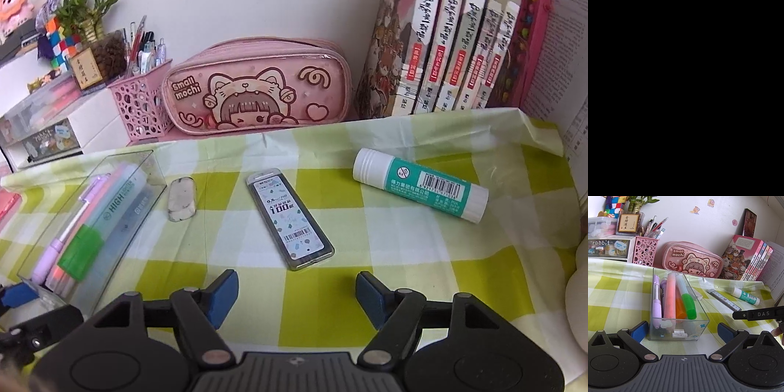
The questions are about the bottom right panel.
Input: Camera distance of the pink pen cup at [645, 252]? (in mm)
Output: about 325 millimeters
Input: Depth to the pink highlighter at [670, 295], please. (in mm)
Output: about 187 millimeters
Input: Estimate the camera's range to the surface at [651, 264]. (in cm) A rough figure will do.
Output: about 35 centimeters
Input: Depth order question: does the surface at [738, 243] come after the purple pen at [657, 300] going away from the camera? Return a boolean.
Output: true
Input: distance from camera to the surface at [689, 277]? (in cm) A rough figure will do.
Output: about 34 centimeters
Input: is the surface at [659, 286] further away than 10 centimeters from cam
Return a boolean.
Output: true
